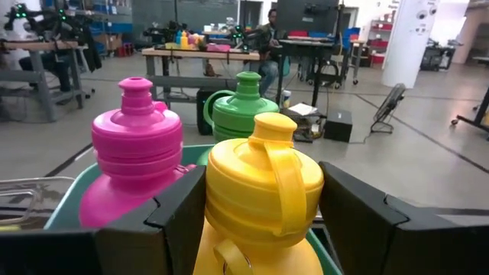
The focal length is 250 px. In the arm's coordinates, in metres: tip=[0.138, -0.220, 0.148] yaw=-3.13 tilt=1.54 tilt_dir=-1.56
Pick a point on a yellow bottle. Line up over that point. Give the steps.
Yellow bottle: at (263, 192)
Going straight down, the gripper lands at: (267, 178)
Error right in the image ≈ -0.003 m
Error up in the image ≈ -0.025 m
Image right, in the arm's axes = (cos(yaw), sin(yaw)) = (cos(-3.13), sin(-3.13)) = (-1.000, -0.012)
Image up, in the arm's axes = (-sin(yaw), cos(yaw)) = (0.012, -1.000)
Move = error right × image right + error up × image up = -0.003 × (-1.000, -0.012) + (-0.025) × (0.012, -1.000) = (0.003, 0.025) m
Target = tip + move = (0.138, -0.220) + (0.003, 0.025) = (0.141, -0.195) m
Distance to move = √(0.003² + 0.025²) = 0.025 m
Lined up to begin with (within 0.02 m)? 0.025 ≥ 0.02, so no
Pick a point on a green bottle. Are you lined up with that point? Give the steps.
Green bottle: at (246, 103)
Going straight down, the gripper lands at: (267, 178)
Error right in the image ≈ -0.008 m
Error up in the image ≈ 0.076 m
Image right, in the arm's axes = (cos(yaw), sin(yaw)) = (cos(-3.13), sin(-3.13)) = (-1.000, -0.012)
Image up, in the arm's axes = (-sin(yaw), cos(yaw)) = (0.012, -1.000)
Move = error right × image right + error up × image up = -0.008 × (-1.000, -0.012) + 0.076 × (0.012, -1.000) = (0.009, -0.076) m
Target = tip + move = (0.138, -0.220) + (0.009, -0.076) = (0.147, -0.296) m
Distance to move = √(0.009² + (-0.076)²) = 0.077 m
Lined up (within 0.02 m)? 0.077 ≥ 0.02, so no
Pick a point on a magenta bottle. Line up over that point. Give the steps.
Magenta bottle: at (138, 163)
Going straight down, the gripper lands at: (267, 178)
Error right in the image ≈ -0.066 m
Error up in the image ≈ 0.023 m
Image right, in the arm's axes = (cos(yaw), sin(yaw)) = (cos(-3.13), sin(-3.13)) = (-1.000, -0.012)
Image up, in the arm's axes = (-sin(yaw), cos(yaw)) = (0.012, -1.000)
Move = error right × image right + error up × image up = -0.066 × (-1.000, -0.012) + 0.023 × (0.012, -1.000) = (0.066, -0.022) m
Target = tip + move = (0.138, -0.220) + (0.066, -0.022) = (0.204, -0.242) m
Distance to move = √(0.066² + (-0.022)²) = 0.070 m
Lined up to begin with (within 0.02 m)? 0.070 ≥ 0.02, so no
